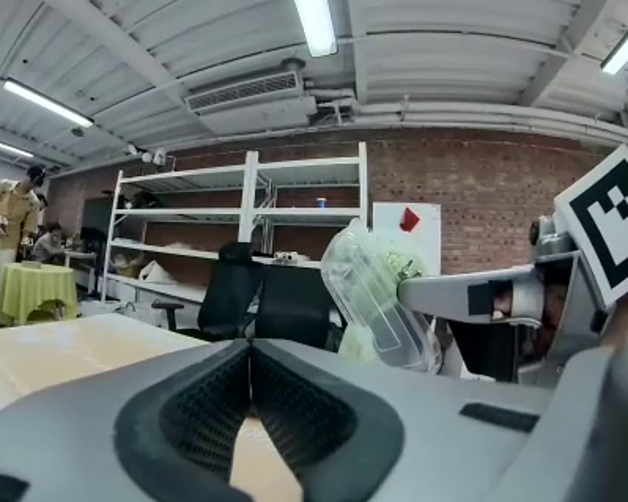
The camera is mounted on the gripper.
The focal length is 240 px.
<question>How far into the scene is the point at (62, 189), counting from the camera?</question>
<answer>129.5 inches</answer>
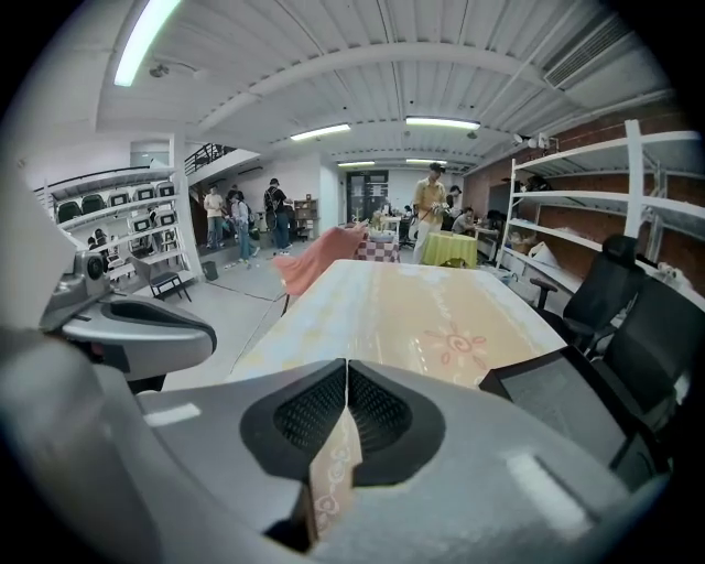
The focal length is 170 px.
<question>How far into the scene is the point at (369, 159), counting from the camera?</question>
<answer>179.9 inches</answer>
